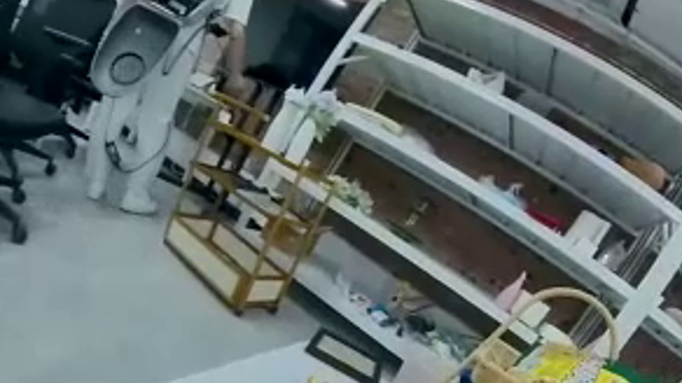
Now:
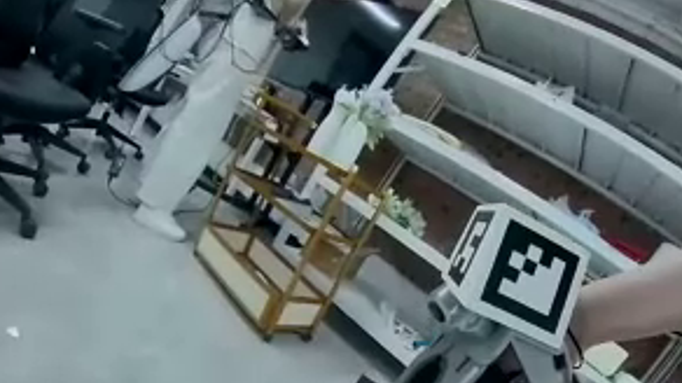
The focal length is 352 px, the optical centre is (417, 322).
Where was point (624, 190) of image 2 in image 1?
[551, 165]
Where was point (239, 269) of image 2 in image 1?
[208, 254]
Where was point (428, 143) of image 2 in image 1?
[372, 132]
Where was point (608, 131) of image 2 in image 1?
[531, 118]
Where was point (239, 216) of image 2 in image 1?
[200, 203]
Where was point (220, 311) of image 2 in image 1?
[195, 294]
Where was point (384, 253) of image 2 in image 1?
[337, 229]
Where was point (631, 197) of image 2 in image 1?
[558, 171]
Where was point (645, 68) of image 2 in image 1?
[567, 58]
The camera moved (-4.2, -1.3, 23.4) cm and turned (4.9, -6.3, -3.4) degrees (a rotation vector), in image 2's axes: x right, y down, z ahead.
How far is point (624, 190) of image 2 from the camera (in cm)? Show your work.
Match in image 1: (551, 165)
Lens distortion: too large to triangulate
Depth by eye ~ 160.9 cm
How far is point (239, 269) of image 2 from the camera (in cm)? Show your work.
Match in image 1: (208, 254)
Lens distortion: too large to triangulate
Depth by eye ~ 128.8 cm
